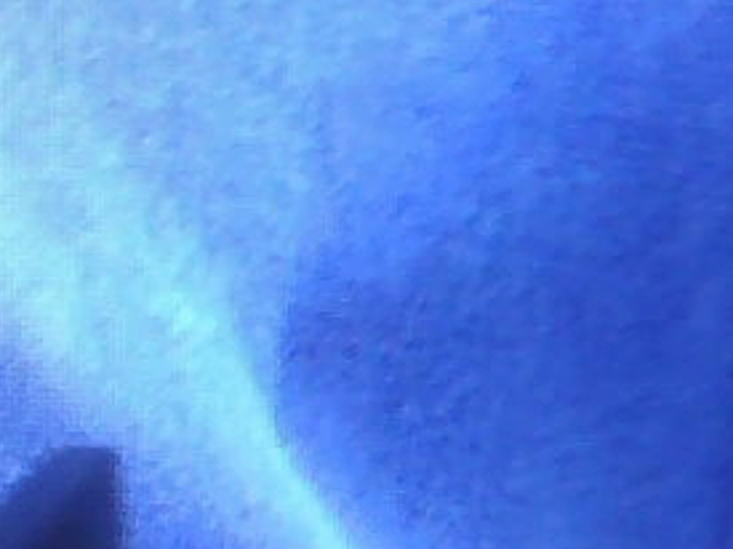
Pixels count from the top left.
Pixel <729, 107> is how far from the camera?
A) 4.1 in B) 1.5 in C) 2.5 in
A
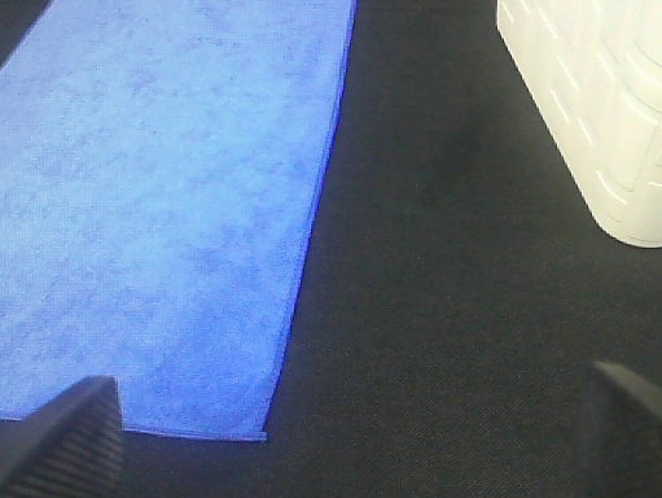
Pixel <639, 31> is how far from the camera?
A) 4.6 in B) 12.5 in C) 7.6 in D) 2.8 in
B
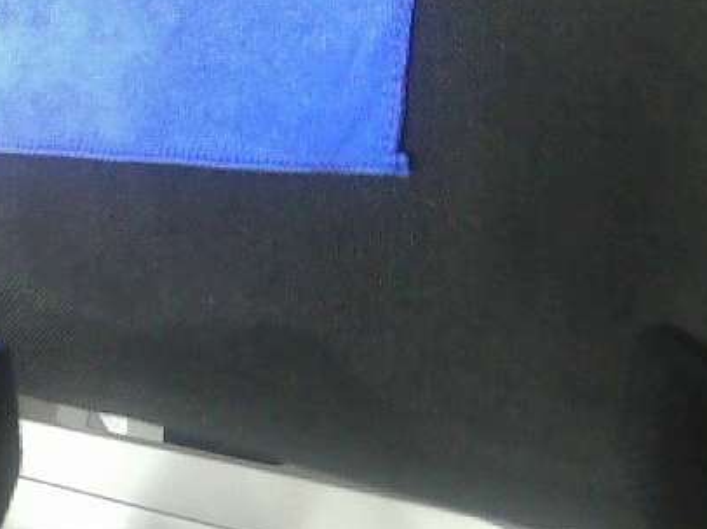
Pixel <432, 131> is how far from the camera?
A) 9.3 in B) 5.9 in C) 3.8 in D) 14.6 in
A
